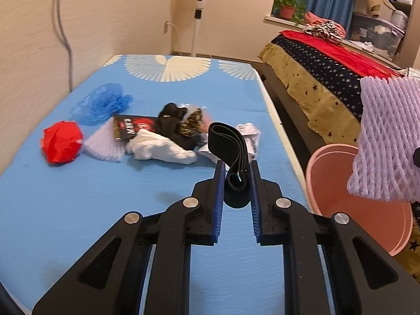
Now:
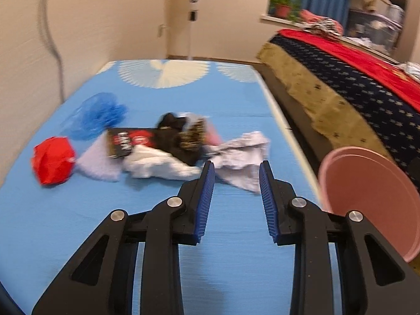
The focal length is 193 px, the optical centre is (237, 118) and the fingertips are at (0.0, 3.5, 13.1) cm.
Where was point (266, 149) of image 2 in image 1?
[255, 140]
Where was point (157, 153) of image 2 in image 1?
[157, 137]
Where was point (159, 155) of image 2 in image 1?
[160, 139]
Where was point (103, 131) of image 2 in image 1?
[109, 118]
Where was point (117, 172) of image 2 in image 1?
[120, 154]
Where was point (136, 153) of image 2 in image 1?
[139, 136]
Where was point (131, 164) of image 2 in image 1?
[134, 145]
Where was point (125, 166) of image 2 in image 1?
[128, 148]
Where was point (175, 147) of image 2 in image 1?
[174, 133]
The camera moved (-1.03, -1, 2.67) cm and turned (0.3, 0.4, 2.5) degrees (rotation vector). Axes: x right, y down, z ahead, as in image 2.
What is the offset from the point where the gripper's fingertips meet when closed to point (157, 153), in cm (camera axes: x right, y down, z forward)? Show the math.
In image 1: (157, 137)
Lens distortion: too large to triangulate
Depth by eye ≈ 20.2 cm
Right of the camera ≈ -9.1 cm
Down from the camera ≈ 4.0 cm
From the fingertips = (right, down, depth) - fingertips = (-9.1, 4.0, 20.2) - (0.0, 3.5, 13.1) = (-9.1, 0.5, 7.1) cm
If I closed now, would that point be between the fingertips? no
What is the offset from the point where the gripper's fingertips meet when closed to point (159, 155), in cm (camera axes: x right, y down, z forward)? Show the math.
In image 1: (160, 139)
Lens distortion: too large to triangulate
Depth by eye ≈ 20.0 cm
Right of the camera ≈ -8.7 cm
Down from the camera ≈ 4.2 cm
From the fingertips = (right, down, depth) - fingertips = (-8.7, 4.2, 20.0) - (0.0, 3.5, 13.1) = (-8.7, 0.7, 6.9) cm
If I closed now, would that point be between the fingertips? no
